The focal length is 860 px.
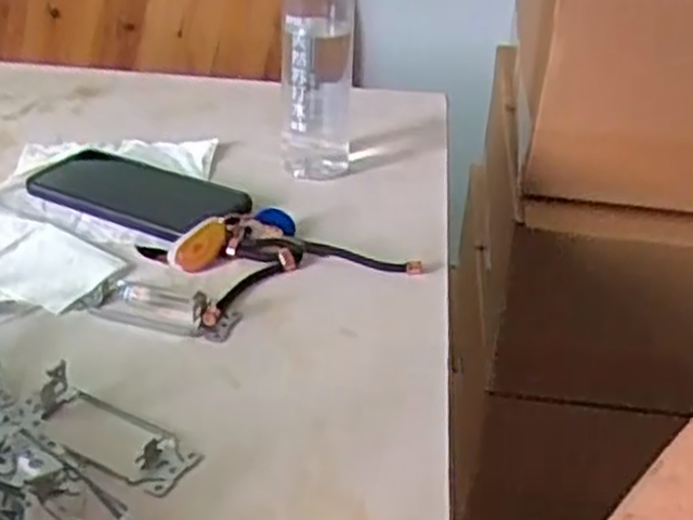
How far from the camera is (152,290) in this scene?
533mm

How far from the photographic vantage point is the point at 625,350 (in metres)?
0.88

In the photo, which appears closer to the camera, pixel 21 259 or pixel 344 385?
pixel 344 385

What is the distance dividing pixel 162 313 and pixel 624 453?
0.65m

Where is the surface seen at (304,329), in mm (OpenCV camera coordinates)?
(-25, 42, 521)

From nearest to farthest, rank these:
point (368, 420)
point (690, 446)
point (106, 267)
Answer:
1. point (690, 446)
2. point (368, 420)
3. point (106, 267)

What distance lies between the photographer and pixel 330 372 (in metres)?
0.49

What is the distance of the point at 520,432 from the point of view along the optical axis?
0.97m

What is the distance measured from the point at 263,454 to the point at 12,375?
147 mm

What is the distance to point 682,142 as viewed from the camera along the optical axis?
31.00 inches

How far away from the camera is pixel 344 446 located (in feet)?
1.45

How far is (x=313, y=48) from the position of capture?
0.63 m

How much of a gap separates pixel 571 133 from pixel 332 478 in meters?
0.48

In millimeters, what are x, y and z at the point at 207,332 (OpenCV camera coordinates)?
(-83, 43, 510)

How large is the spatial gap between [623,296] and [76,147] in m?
0.53

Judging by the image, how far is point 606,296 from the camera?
846mm

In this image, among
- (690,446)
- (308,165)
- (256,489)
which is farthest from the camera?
(308,165)

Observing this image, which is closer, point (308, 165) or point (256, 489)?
point (256, 489)

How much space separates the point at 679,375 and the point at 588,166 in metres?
0.26

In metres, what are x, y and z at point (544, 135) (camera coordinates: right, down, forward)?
(0.182, -0.114, 0.790)

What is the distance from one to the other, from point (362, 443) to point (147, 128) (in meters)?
0.41

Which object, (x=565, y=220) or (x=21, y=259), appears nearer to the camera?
(x=21, y=259)

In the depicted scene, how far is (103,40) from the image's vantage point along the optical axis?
4.881ft
